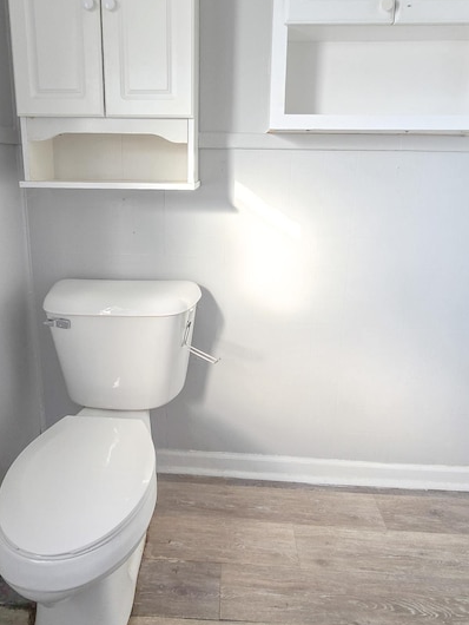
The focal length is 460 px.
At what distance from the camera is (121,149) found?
140cm

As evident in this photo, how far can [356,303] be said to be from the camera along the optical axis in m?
1.59

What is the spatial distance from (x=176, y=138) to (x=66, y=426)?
0.88 metres

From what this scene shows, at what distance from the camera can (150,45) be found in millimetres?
1124

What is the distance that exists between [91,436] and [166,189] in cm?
72

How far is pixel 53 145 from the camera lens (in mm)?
1400

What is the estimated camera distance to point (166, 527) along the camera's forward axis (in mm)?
1576

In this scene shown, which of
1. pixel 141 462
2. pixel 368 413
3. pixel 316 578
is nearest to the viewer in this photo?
pixel 141 462

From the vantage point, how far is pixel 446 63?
130 cm

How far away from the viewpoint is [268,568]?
1.47m

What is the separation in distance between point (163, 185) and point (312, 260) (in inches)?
22.4

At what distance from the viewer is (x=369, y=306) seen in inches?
62.6

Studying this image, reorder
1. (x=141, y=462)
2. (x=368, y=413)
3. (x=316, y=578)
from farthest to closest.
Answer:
(x=368, y=413), (x=316, y=578), (x=141, y=462)

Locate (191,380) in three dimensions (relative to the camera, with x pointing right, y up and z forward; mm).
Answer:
(-160, -232, 1694)

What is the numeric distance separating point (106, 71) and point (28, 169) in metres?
0.36

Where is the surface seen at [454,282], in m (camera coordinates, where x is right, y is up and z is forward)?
(0.72, 0.11, 1.55)

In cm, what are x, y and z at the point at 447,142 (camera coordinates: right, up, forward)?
(65, 53, 139)

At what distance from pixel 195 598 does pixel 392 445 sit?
33.1 inches

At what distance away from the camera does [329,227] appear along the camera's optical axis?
1.49m

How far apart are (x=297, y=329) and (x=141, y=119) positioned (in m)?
0.86

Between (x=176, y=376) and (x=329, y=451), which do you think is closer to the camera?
(x=176, y=376)

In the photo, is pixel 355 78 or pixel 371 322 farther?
pixel 371 322
